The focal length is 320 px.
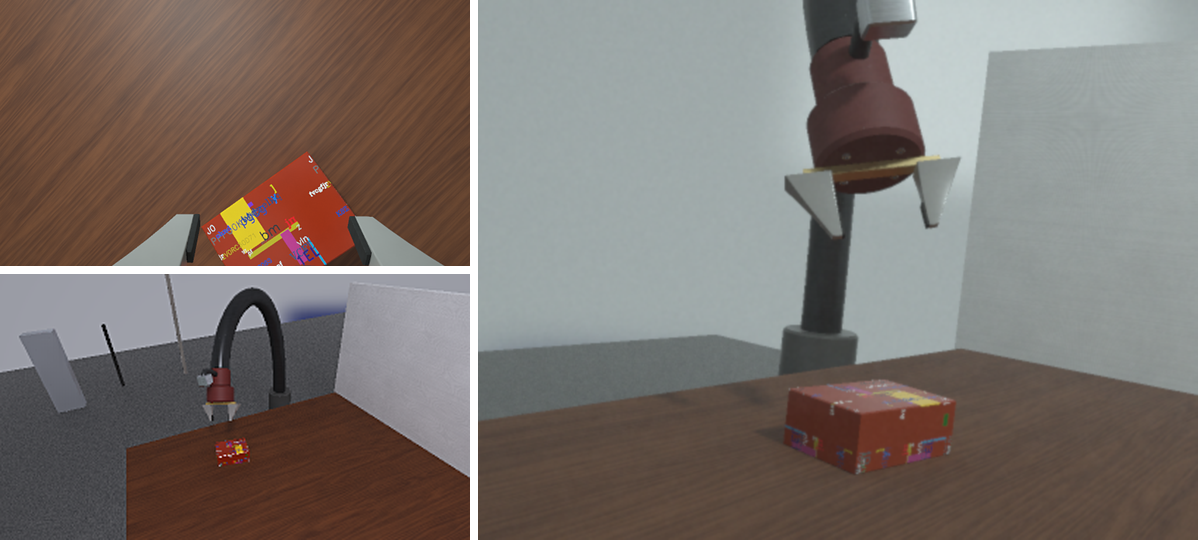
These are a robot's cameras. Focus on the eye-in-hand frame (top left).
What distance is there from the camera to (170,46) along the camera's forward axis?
28.3cm

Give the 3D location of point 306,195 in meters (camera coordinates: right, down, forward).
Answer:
(0.047, 0.041, 0.207)

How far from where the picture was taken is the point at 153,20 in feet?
0.951

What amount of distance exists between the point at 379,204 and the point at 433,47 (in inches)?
4.81

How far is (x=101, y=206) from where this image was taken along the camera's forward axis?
285 millimetres

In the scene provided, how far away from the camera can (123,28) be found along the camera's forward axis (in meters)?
0.297

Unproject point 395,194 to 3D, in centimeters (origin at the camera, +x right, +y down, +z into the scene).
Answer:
(11.6, 4.4, 22.6)

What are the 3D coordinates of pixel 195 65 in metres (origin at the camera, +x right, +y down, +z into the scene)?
(-0.034, -0.059, 0.275)

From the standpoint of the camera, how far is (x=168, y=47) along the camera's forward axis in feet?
0.930

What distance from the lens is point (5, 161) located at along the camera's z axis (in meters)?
0.317

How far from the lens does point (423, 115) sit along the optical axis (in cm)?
22.6

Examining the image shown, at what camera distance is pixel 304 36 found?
254 millimetres

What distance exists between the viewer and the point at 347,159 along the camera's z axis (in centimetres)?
23.7

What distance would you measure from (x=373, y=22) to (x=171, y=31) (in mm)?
171
